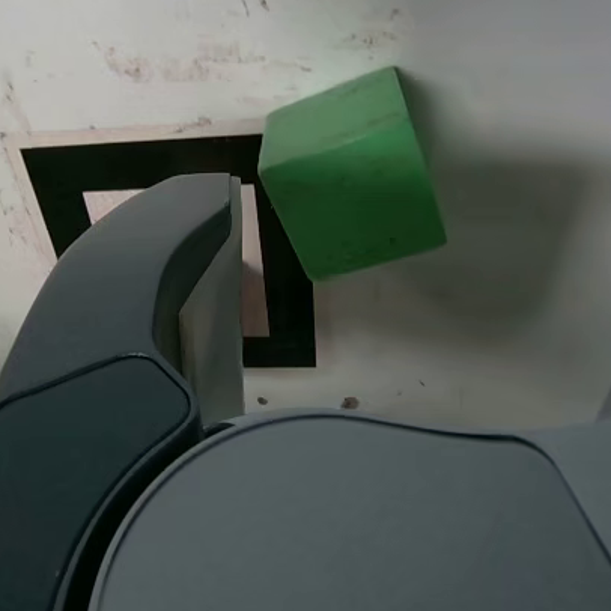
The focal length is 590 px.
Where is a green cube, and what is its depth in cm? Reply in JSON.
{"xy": [342, 172], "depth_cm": 15.1}
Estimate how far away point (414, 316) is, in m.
0.224
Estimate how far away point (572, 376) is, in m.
0.231
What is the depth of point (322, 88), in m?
0.176
